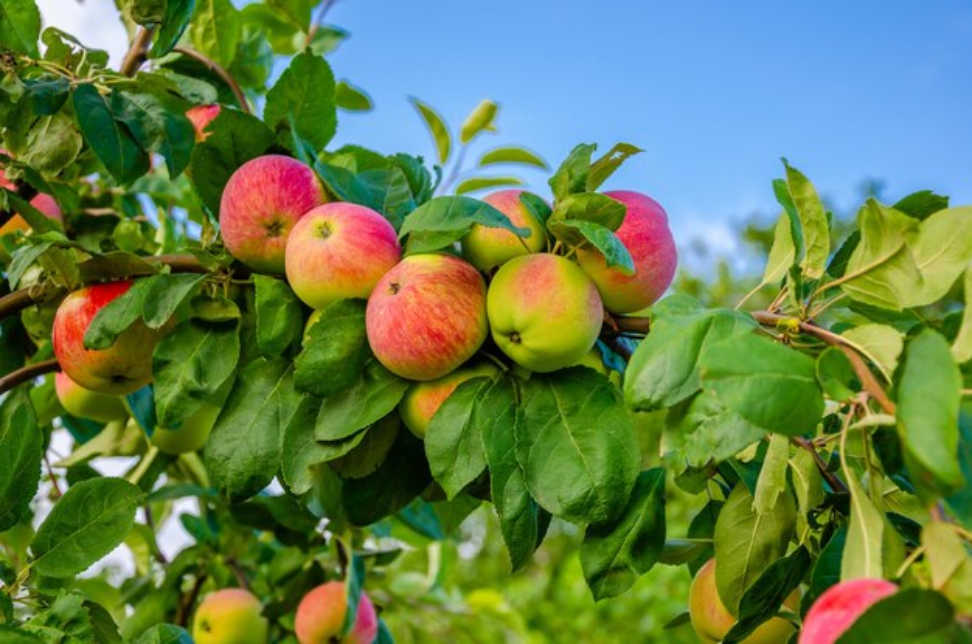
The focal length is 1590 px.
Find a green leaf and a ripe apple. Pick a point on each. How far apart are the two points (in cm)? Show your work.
Green leaf: at (510, 475), depth ≈ 83.8 cm
Ripe apple: at (427, 315), depth ≈ 85.0 cm
Gap across the image ≈ 9.5 cm
Depth gap = 85.0 - 83.8 = 1.2 cm
Straight-line distance = √(gap across the image² + depth gap²) = √(9.5² + 1.2²) = 9.6 cm
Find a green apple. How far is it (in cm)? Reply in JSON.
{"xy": [544, 312], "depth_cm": 82.6}
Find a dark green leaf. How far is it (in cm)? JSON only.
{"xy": [576, 446], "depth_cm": 83.1}
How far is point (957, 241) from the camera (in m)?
0.756
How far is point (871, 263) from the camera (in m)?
0.779
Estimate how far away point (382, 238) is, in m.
0.911
